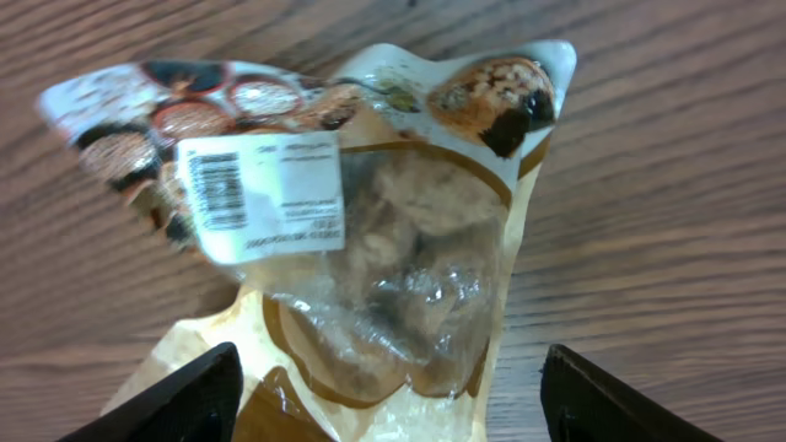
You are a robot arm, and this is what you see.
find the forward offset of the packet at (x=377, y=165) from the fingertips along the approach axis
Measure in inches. 2.3
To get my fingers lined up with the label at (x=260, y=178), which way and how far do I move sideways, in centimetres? 4.0 to the left
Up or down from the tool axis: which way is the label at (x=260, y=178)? up
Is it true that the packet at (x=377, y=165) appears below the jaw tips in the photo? no
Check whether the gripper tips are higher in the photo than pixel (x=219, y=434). yes
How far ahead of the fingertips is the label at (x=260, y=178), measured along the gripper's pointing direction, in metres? 0.046
